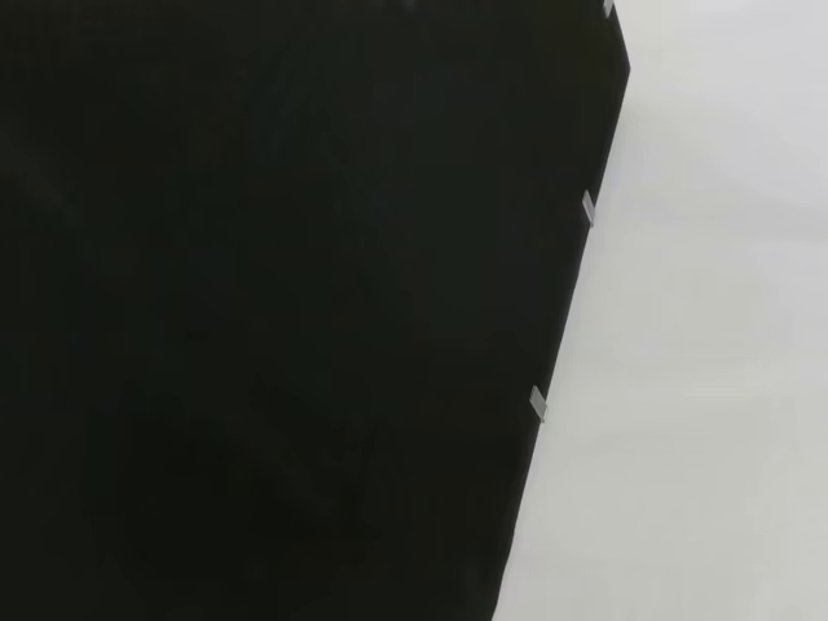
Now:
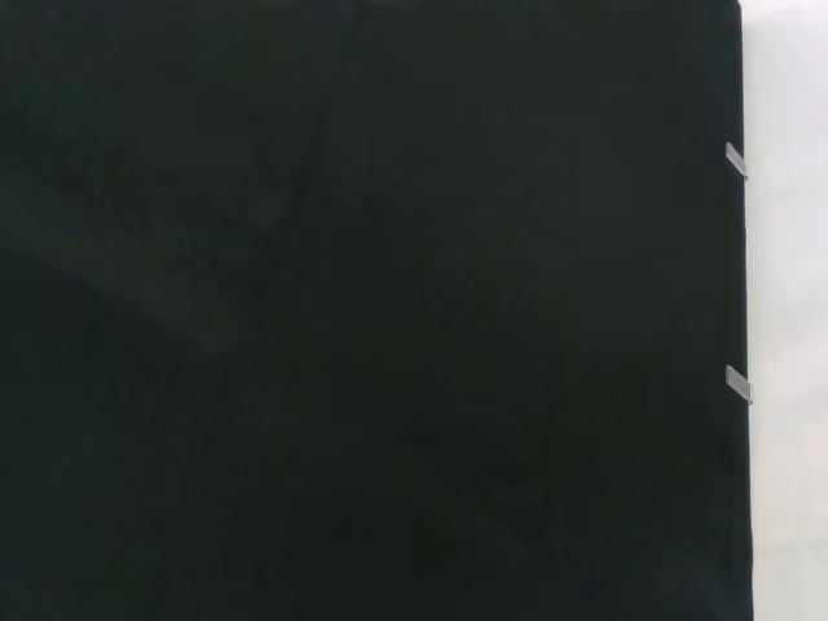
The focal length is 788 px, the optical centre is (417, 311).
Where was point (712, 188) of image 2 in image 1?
[563, 227]
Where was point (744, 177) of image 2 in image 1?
[590, 224]
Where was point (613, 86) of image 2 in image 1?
[512, 114]
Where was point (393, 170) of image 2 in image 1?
[313, 142]
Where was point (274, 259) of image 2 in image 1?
[188, 200]
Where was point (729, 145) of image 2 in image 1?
[586, 192]
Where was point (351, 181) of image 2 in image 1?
[273, 143]
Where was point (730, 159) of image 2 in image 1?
[584, 205]
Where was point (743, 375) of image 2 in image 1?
[543, 396]
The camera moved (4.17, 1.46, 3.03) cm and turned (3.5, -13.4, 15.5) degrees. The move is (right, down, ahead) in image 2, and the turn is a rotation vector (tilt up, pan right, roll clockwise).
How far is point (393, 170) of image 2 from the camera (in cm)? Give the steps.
Match in image 1: (313, 142)
Lens distortion: small
With the camera's turn undone = (313, 142) rotated by (-3.5, 13.4, -15.5) degrees = (462, 201)
Disparity in x = 462 − 393 = 69 px
Pixels from centre = 462 − 417 = 45 px
Depth = (focal length × move right − pixels from centre × move ahead) / disparity = (788 × 4.17 − 45 × 3.03) / 69 = (3285.96 − 136.35) / 69 = 3149.61 / 69 = 45.6 cm
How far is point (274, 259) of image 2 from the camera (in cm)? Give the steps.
Match in image 1: (188, 200)
Lens distortion: small
With the camera's turn undone = (188, 200) rotated by (-3.5, 13.4, -15.5) degrees = (363, 290)
Disparity in x = 363 − 274 = 89 px
Pixels from centre = 363 − 417 = -54 px
Depth = (focal length × move right − pixels from centre × move ahead) / disparity = (788 × 4.17 − (-54) × 3.03) / 89 = (3285.96 − (-163.62)) / 89 = 3449.58 / 89 = 38.8 cm
